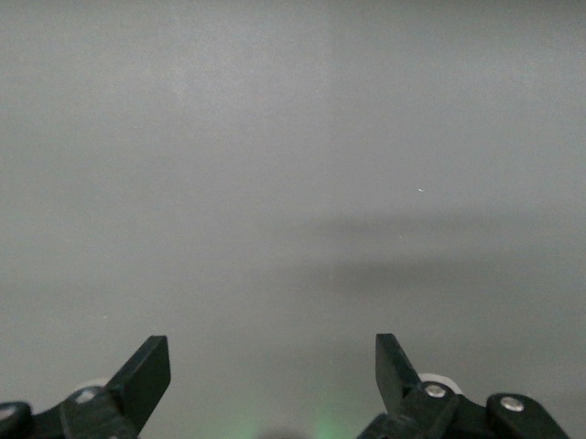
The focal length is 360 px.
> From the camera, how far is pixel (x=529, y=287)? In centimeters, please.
Close to 57.9 cm.
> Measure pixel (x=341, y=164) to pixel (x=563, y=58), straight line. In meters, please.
Just about 0.341 m.
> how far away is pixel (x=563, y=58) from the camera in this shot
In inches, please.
Pixel (x=563, y=58) sits about 19.4 in away.
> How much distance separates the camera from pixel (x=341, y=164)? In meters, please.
The camera is 0.527 m from pixel (x=341, y=164).
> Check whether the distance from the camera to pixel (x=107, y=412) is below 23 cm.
yes
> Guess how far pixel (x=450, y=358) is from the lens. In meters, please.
0.611 m.
